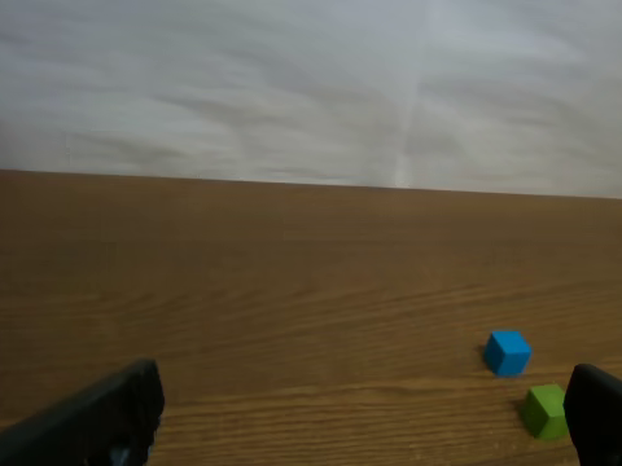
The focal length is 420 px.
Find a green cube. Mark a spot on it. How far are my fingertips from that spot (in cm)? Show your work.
Where the fingertips would meet: at (359, 389), depth ≈ 9.6 cm
Green cube: at (542, 412), depth ≈ 30.3 cm
Forward = object depth − fingertip depth = 30.3 − 9.6 = 20.7 cm
Right of the fingertips ≈ 13.3 cm
Down from the fingertips ≈ 9.4 cm
Straight-line distance = √(forward² + right² + down²) = √(20.7² + 13.3² + 9.4²) = 26.3 cm
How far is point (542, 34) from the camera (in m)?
0.613
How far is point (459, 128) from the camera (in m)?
0.663
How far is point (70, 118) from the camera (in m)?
0.523
